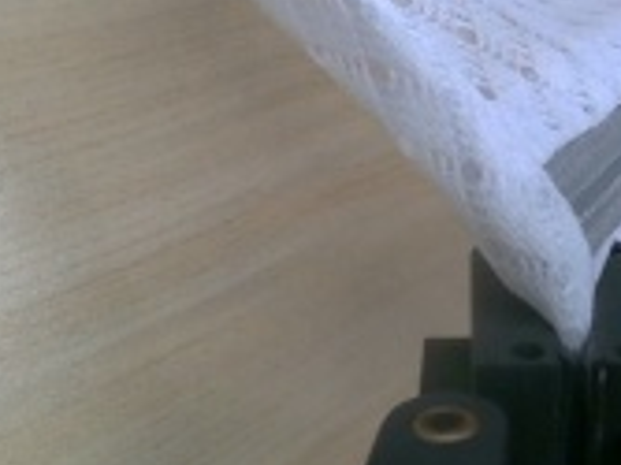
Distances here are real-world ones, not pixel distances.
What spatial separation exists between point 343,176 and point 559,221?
0.065m

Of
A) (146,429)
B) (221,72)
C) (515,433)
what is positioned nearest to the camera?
(515,433)

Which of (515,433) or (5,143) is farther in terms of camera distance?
(5,143)

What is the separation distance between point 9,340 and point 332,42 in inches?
2.31

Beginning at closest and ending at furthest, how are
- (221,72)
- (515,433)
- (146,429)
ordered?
(515,433), (146,429), (221,72)

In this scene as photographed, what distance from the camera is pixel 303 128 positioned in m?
0.148

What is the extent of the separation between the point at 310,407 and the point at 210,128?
4.9cm

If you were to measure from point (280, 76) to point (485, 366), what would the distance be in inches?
3.39

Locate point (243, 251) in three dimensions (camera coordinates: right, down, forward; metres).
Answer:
(-0.010, 0.003, 0.137)

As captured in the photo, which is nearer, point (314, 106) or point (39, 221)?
point (39, 221)

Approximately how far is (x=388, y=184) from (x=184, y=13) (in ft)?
0.153

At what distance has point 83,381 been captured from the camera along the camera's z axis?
12.0 centimetres

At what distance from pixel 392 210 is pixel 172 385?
53mm

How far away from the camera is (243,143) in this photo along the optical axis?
0.142 metres

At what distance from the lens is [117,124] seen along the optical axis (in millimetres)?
132

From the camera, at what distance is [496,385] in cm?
7.6

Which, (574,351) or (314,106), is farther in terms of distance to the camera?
(314,106)

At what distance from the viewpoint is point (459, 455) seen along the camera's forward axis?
0.066 m

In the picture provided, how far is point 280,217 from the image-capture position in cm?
14.2

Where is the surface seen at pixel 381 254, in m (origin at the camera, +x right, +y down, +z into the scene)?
(0.014, 0.004, 0.150)

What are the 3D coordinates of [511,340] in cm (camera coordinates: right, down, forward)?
(2.1, 1.1, 8.1)

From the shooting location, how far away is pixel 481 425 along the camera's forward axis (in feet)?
0.228

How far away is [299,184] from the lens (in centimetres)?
14.5
